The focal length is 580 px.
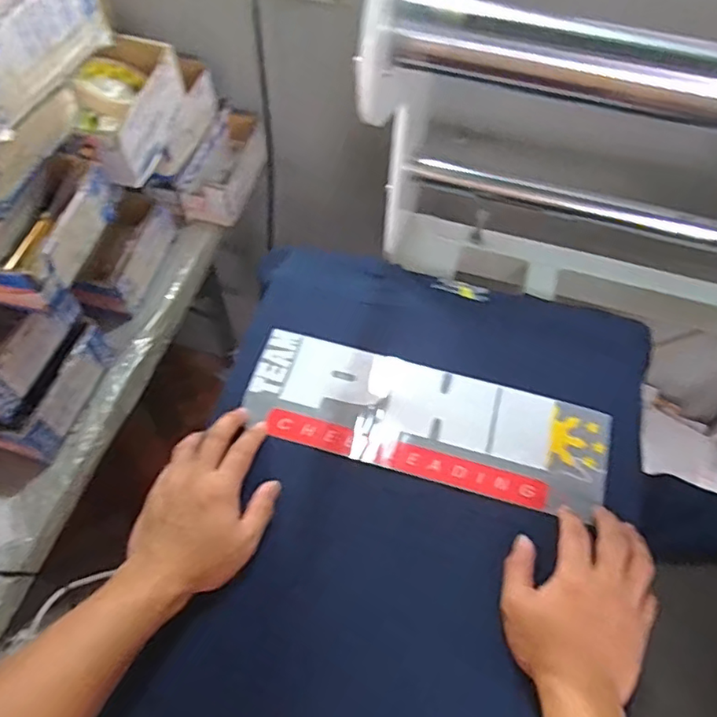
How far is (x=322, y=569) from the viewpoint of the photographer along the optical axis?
45.9 centimetres

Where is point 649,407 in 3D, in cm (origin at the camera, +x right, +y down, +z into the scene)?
(59.9, 10.1, 120.2)

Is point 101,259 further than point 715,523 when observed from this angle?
Yes

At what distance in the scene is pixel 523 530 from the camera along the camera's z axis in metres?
0.51

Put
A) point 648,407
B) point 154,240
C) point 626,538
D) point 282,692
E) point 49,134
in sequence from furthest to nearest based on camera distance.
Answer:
point 648,407 → point 154,240 → point 49,134 → point 626,538 → point 282,692

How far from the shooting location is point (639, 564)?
473 millimetres

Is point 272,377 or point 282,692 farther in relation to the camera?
point 272,377

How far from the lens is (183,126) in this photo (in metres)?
0.78

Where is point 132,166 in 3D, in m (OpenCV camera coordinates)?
(-0.264, -0.225, 0.683)

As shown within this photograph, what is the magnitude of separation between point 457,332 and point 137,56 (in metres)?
0.51

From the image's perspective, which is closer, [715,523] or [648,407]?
[715,523]

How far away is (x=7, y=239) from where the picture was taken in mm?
595

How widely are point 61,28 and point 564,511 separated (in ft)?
1.95

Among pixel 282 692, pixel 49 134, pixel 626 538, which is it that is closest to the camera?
pixel 282 692

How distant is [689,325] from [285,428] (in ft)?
2.70

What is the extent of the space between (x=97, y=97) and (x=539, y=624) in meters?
0.71

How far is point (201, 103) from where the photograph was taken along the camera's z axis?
82.3cm

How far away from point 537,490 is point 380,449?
0.15 metres

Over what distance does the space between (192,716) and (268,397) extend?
10.71 inches

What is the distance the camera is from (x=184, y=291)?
2.746 ft

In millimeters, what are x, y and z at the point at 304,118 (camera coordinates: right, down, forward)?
(-80, -357, 868)

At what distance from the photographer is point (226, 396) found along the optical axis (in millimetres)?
580

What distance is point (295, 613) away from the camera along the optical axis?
45.0cm
